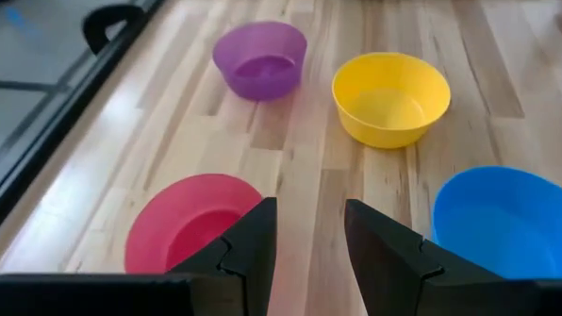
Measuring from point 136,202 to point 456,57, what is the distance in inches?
17.36

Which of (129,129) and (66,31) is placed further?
(66,31)

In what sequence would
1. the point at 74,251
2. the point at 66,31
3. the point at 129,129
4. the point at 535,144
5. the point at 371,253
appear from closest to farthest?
the point at 371,253 < the point at 74,251 < the point at 535,144 < the point at 129,129 < the point at 66,31

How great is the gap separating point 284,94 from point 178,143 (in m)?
0.14

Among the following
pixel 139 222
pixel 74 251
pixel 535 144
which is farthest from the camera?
pixel 535 144

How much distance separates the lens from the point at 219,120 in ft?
1.25

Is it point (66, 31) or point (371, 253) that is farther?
point (66, 31)

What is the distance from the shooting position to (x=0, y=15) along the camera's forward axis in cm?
249.2

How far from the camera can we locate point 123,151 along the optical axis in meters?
0.36

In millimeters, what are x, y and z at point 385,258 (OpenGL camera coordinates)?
(25, -24, -73)

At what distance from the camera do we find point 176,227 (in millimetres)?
288

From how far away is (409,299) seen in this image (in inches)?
2.46

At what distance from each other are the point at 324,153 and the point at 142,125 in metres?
0.23

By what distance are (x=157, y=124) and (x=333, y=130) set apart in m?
0.22

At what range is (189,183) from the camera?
0.28m

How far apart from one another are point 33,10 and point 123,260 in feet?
10.35

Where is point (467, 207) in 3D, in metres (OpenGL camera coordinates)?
(0.170, -0.046, -0.274)

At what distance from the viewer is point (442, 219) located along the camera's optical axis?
26.3cm

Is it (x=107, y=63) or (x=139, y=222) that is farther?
(x=107, y=63)

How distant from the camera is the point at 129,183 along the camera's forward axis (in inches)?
13.20

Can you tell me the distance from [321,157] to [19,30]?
2.98 m

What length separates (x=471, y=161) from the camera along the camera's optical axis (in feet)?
1.02

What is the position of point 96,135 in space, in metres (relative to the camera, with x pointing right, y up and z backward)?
(-0.231, 0.028, -0.384)
